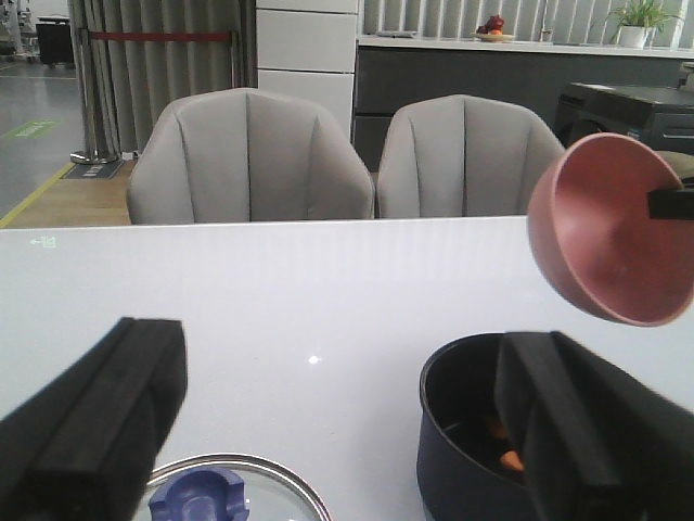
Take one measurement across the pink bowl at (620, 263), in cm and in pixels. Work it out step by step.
Physical span ≈ 12.7 cm
Opposite edges: (611, 134), (611, 319)
Span in pixels = 319 − 134 = 185 px
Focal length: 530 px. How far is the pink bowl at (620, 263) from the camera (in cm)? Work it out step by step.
Depth = focal length × physical span ÷ span in pixels = 530 × 12.7 ÷ 185 = 36.4 cm
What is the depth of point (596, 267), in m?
0.39
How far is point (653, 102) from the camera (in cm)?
185.8
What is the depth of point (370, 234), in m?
0.86
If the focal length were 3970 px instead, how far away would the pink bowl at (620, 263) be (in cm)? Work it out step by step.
Depth = focal length × physical span ÷ span in pixels = 3970 × 12.7 ÷ 185 = 272.5 cm
